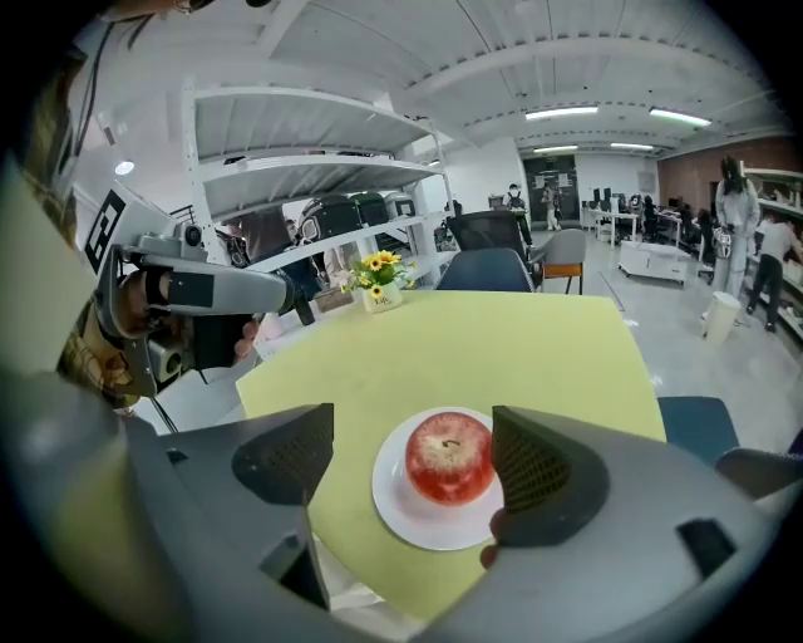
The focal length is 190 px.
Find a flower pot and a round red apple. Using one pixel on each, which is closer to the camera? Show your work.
Flower pot: pixel (389, 300), depth ≈ 56.6 cm
Round red apple: pixel (447, 459), depth ≈ 11.8 cm
Depths: 11.8 < 56.6
Closer: round red apple
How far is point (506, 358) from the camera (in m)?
0.290
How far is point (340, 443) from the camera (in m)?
0.220
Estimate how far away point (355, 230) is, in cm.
105.1
